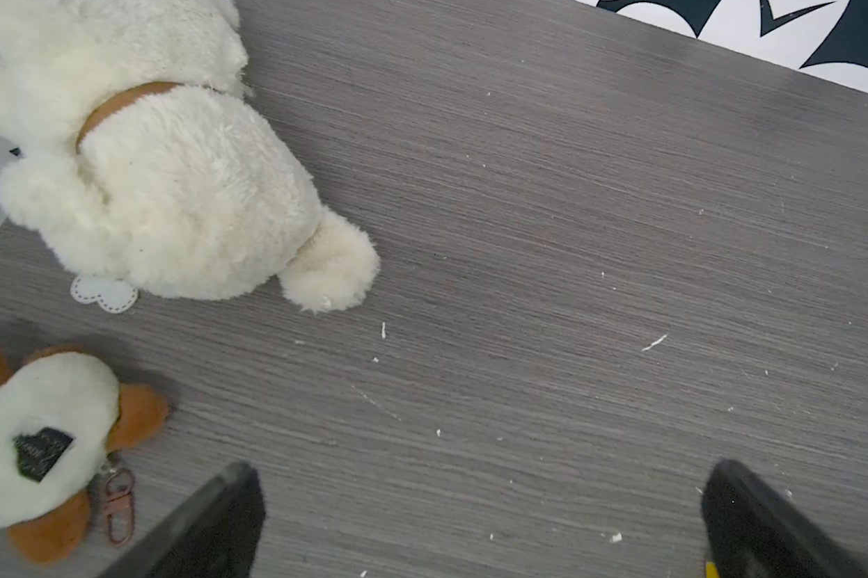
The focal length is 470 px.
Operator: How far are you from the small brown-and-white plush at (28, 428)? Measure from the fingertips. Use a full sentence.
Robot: The distance from the fingertips to the small brown-and-white plush at (28, 428) is 24.2 cm.
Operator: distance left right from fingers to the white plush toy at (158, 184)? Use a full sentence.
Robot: The lateral offset of the white plush toy at (158, 184) from the gripper fingertips is 14.4 cm left.
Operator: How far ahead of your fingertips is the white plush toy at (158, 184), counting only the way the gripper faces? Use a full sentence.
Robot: Along the gripper's pointing direction, the white plush toy at (158, 184) lies ahead of the fingertips by 13.9 cm.
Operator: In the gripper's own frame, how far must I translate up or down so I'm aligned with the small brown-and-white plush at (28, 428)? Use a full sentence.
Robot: In gripper coordinates, the vertical correction needed to align with the small brown-and-white plush at (28, 428) is 8.8 cm down.
